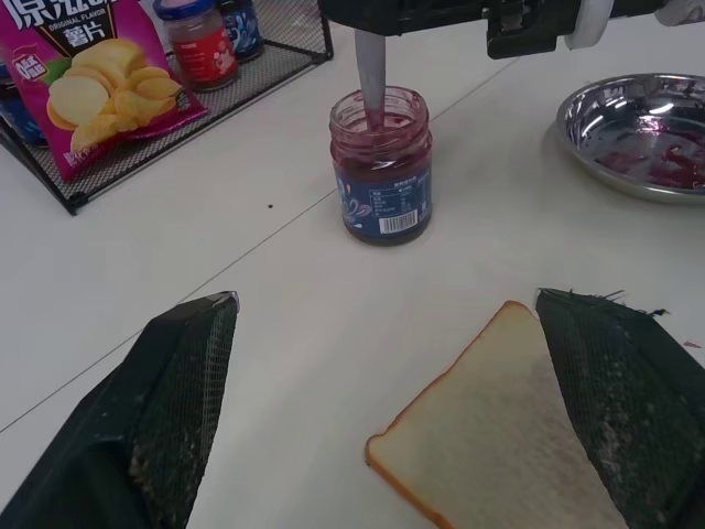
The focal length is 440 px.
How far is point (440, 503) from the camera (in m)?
0.17
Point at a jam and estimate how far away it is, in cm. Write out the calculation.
Pixel: (380, 131)
Endpoints: (334, 168), (430, 164)
Apparent size = sqrt((430 - 334)**2 + (168 - 164)**2) = 96 px
Real size ~ 5.3 cm
Distance from the camera = focal length * real size / apparent size = 440 * 5.3 / 96 = 24.3 cm
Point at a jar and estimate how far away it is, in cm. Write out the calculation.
Pixel: (382, 165)
Endpoints: (335, 168), (429, 164)
Apparent size = sqrt((429 - 335)**2 + (168 - 164)**2) = 94 px
Real size ~ 5.2 cm
Distance from the camera = focal length * real size / apparent size = 440 * 5.2 / 94 = 24.3 cm
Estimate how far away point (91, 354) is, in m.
0.25
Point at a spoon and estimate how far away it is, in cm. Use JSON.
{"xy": [371, 75], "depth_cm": 22.8}
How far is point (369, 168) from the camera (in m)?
0.23
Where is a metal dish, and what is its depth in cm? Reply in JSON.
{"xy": [639, 132], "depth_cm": 30.7}
